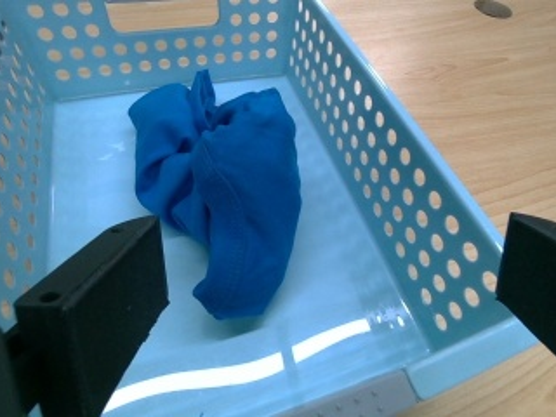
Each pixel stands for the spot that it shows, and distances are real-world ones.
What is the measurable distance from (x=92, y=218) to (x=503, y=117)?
1.141ft

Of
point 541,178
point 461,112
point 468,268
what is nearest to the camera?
point 468,268

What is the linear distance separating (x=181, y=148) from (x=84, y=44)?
5.12 inches

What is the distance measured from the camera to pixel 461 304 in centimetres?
17.5

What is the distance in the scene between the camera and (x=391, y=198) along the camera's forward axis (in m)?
0.21

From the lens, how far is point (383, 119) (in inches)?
8.31

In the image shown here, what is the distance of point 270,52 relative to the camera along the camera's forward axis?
326mm

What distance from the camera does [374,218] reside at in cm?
23.8

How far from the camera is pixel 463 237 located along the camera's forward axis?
0.17m

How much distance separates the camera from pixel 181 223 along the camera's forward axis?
0.22m

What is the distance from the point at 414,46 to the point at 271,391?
0.37 metres

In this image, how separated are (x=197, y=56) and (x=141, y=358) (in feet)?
0.76

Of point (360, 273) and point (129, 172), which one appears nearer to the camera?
point (360, 273)

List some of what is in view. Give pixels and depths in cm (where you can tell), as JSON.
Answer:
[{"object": "light blue perforated basket", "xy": [376, 165], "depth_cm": 22.4}, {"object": "small dark round grommet", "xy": [490, 9]}, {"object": "crumpled blue cloth", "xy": [223, 193], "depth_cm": 18.3}]

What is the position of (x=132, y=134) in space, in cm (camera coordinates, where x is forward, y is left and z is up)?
(28.6, 10.8, 5.5)

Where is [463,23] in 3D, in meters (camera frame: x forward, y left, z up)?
(0.439, -0.221, 0.221)

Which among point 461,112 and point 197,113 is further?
point 461,112

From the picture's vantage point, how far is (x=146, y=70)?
12.00 inches
